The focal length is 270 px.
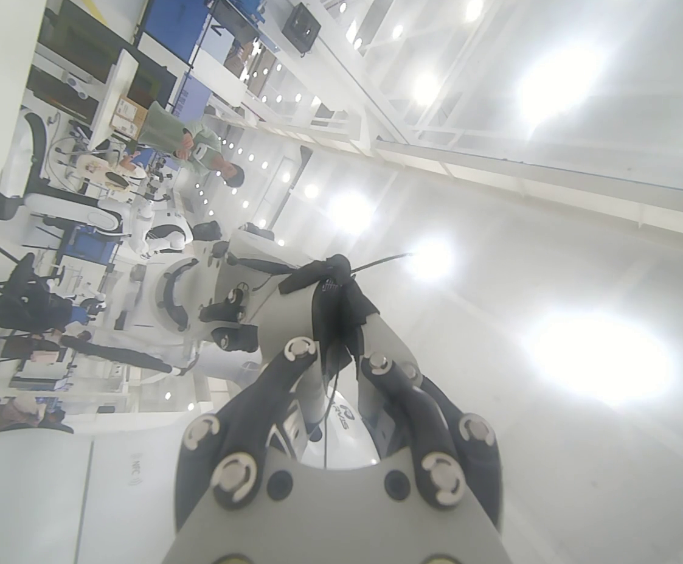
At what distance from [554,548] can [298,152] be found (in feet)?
21.61

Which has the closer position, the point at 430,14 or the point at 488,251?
the point at 488,251

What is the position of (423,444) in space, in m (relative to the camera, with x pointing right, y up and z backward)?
(0.022, -0.043, -0.069)

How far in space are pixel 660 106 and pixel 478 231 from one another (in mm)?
1470

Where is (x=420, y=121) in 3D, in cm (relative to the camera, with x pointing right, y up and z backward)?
(102.2, 205.9, -356.4)

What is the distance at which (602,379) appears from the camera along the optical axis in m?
1.43

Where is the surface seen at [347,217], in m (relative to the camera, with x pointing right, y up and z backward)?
(0.097, 0.988, -4.228)

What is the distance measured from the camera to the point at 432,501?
0.194 ft

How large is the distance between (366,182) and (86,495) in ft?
14.32

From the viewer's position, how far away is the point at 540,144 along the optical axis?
8.197ft

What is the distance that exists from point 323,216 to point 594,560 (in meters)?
4.85

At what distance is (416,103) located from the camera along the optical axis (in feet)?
12.42

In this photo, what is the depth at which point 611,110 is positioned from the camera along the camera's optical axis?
2283 millimetres

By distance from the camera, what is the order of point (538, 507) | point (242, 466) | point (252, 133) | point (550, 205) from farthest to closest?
point (252, 133) > point (550, 205) > point (538, 507) > point (242, 466)

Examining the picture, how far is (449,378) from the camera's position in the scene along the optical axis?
2.57 m

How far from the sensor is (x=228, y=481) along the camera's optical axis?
60 millimetres

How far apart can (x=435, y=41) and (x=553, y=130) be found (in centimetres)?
253.7

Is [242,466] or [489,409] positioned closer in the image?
[242,466]

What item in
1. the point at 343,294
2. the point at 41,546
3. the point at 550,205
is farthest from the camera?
the point at 550,205

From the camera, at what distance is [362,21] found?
511.2 centimetres

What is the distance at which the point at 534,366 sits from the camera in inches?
81.47

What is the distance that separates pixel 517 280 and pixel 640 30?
85.10 inches

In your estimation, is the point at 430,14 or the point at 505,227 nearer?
the point at 505,227
